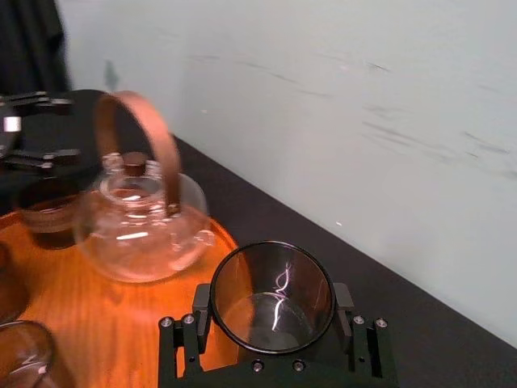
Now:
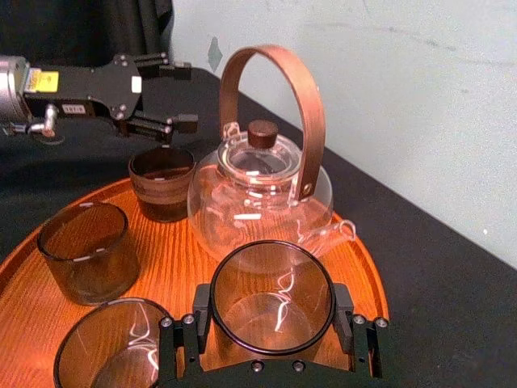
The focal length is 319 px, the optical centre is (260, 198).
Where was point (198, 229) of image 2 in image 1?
[87, 253]
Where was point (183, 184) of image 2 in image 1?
[70, 213]
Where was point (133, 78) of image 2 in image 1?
[7, 118]
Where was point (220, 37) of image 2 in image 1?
[114, 61]
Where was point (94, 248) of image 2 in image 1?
out of view
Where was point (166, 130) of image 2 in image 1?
[46, 165]
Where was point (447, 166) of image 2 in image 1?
[306, 173]
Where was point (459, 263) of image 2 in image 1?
[319, 251]
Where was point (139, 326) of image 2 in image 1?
[26, 347]
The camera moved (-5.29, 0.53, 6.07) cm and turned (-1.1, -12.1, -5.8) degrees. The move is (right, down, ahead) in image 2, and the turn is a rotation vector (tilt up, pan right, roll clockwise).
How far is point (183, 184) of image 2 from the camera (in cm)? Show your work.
In image 1: (70, 213)
Lens distortion: small
With the camera's turn undone = (70, 213) rotated by (1.1, 12.1, 5.8) degrees = (152, 191)
Disparity in x = 152 - 183 = -31 px
Pixels from centre = 152 - 260 = -108 px
Depth = (focal length × move right - pixels from centre × move ahead) / disparity = (319 × (-5.29) - (-108) × 6.07) / (-31) = (-1687.51 - (-655.56)) / (-31) = -1031.95 / (-31) = 33.3 cm
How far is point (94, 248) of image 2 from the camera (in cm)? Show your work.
In image 1: out of view, so can't triangulate
Depth ≈ 30.2 cm
